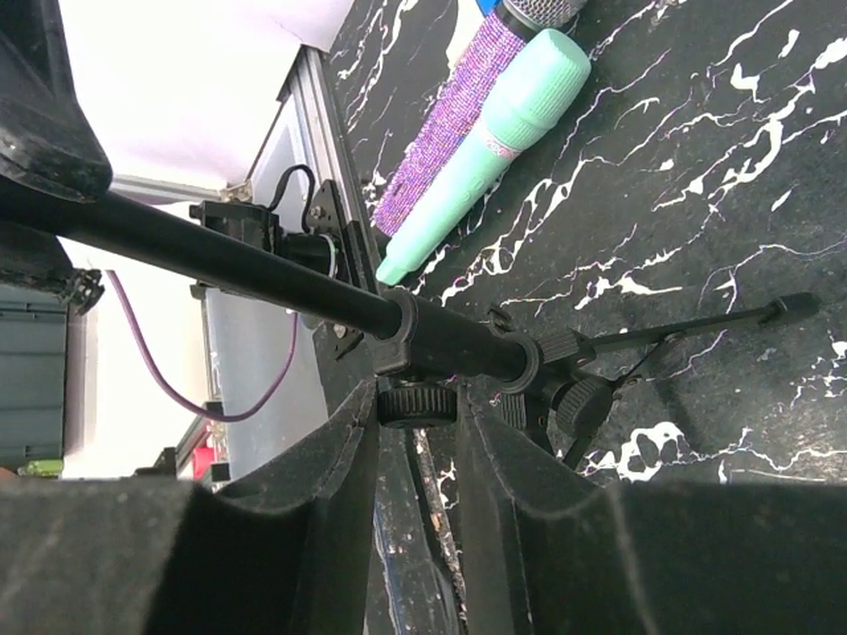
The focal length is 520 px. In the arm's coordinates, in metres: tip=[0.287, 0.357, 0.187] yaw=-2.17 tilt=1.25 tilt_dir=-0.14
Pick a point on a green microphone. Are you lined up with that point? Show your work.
Green microphone: pixel (527, 99)
Where the gripper would land if lowered vertically: (595, 394)
Error right in the image ≈ -0.065 m
Error up in the image ≈ 0.171 m
Image right, in the arm's axes = (cos(yaw), sin(yaw)) = (cos(-2.17), sin(-2.17)) = (-0.564, -0.826)
Image up, in the arm's axes = (-sin(yaw), cos(yaw)) = (0.826, -0.564)
Move = error right · image right + error up · image up = -0.065 · (-0.564, -0.826) + 0.171 · (0.826, -0.564) = (0.178, -0.043) m
Goal = tip + move = (0.287, 0.357) + (0.178, -0.043) = (0.465, 0.314) m
Distance to move = √(0.178² + (-0.043)²) = 0.183 m
Lined up (within 0.02 m)? 0.183 ≥ 0.02, so no
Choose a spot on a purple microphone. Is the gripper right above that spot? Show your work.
Purple microphone: pixel (519, 25)
Where the gripper would land if lowered vertically: (595, 394)
Error right in the image ≈ -0.068 m
Error up in the image ≈ 0.221 m
Image right, in the arm's axes = (cos(yaw), sin(yaw)) = (cos(-2.17), sin(-2.17)) = (-0.564, -0.826)
Image up, in the arm's axes = (-sin(yaw), cos(yaw)) = (0.826, -0.564)
Move = error right · image right + error up · image up = -0.068 · (-0.564, -0.826) + 0.221 · (0.826, -0.564) = (0.221, -0.068) m
Goal = tip + move = (0.287, 0.357) + (0.221, -0.068) = (0.508, 0.289) m
Distance to move = √(0.221² + (-0.068)²) = 0.231 m
Lined up (within 0.02 m)? 0.231 ≥ 0.02, so no
